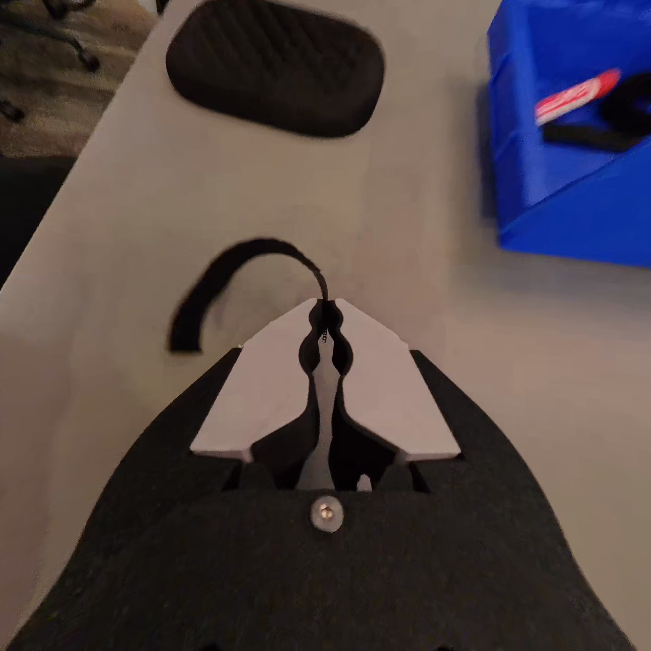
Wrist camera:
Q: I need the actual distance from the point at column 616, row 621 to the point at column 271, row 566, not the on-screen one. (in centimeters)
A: roughly 23.5 centimeters
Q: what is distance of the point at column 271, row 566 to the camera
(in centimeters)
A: Roughly 4.3 centimeters from the viewpoint.
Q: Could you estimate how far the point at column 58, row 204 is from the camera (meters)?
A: Its depth is about 0.206 meters.
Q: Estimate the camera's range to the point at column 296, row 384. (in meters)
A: Approximately 0.080 meters.
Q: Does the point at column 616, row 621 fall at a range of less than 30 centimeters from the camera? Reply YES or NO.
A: YES.
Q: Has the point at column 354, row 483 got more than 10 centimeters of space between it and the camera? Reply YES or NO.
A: YES.
